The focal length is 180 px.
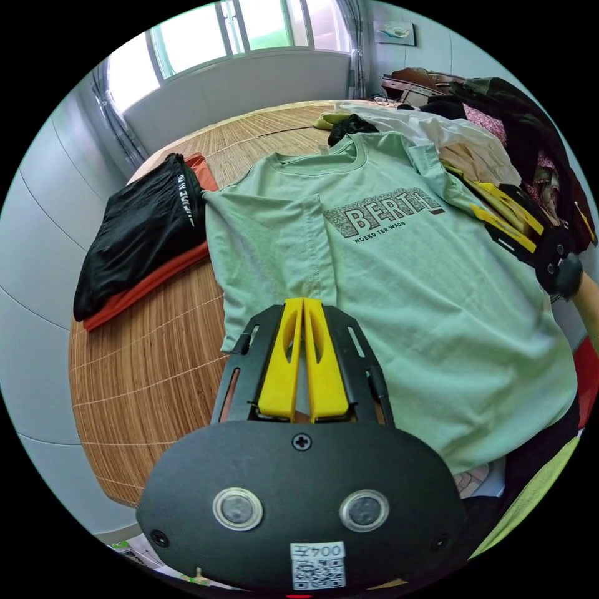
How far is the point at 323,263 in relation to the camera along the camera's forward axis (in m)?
0.161

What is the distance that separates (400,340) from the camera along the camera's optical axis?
13.0cm

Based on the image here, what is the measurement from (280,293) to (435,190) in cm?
29.2

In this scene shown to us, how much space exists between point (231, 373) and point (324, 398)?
4.2 centimetres

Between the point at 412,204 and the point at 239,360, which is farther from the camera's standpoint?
the point at 412,204

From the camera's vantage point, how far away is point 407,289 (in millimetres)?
146

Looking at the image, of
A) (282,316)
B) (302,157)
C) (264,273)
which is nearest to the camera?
(282,316)

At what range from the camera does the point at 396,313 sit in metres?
0.139

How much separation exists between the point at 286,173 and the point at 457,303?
0.293 metres

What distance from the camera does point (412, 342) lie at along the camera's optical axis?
12.8cm

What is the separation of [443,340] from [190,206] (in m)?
0.319

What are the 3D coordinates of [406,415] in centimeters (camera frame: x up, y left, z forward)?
(-8.5, -8.3, 10.7)

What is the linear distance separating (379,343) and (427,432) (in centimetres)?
9.0

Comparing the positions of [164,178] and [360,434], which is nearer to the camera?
[360,434]

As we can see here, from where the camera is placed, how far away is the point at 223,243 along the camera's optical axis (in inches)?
6.79

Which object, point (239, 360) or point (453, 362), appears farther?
point (453, 362)

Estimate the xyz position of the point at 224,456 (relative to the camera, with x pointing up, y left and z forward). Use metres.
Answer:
(-0.047, 0.023, 0.039)

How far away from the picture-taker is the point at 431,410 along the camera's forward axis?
0.104 metres

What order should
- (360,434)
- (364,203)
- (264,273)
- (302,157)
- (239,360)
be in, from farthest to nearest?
(302,157), (364,203), (264,273), (239,360), (360,434)

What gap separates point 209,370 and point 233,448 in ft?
0.384

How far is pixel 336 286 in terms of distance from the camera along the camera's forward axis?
0.504ft

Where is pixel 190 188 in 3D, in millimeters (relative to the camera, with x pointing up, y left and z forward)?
(171, 160, 192)

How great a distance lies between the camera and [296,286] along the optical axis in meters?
0.154
